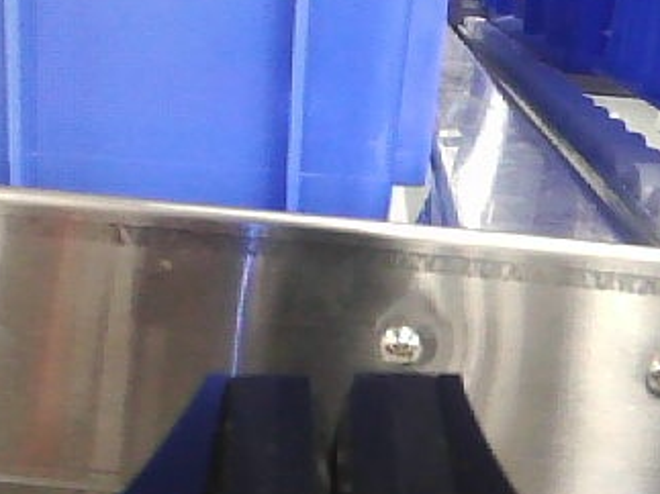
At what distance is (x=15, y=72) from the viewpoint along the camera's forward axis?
23.4 cm

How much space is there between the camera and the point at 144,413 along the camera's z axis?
230 mm

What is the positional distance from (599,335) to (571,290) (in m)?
0.012

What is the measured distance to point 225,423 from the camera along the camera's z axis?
0.103 m

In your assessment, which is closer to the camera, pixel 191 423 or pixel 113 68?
pixel 191 423

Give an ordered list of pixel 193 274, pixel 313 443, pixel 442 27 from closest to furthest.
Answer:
pixel 313 443, pixel 193 274, pixel 442 27

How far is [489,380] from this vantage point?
0.237 meters

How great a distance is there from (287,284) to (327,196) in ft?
0.105

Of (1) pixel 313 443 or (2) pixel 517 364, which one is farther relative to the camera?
(2) pixel 517 364

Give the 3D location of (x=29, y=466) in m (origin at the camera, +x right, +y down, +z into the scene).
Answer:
(-0.068, 0.050, 0.235)

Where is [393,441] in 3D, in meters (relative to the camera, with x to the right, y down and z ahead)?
(0.006, 0.019, 0.099)

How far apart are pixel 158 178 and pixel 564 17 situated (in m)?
0.477

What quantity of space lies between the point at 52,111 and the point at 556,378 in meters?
0.132

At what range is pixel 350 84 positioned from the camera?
0.786 feet

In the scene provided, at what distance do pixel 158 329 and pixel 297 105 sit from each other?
60 millimetres

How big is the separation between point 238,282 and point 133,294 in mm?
23

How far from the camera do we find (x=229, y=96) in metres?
0.236

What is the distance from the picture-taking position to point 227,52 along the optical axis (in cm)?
23.2

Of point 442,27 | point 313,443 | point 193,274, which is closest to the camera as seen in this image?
point 313,443

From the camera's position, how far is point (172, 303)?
221mm

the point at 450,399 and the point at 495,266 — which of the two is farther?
the point at 495,266

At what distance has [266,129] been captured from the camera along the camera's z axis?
0.784 ft

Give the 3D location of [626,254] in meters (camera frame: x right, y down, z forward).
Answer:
(0.064, 0.001, 0.223)
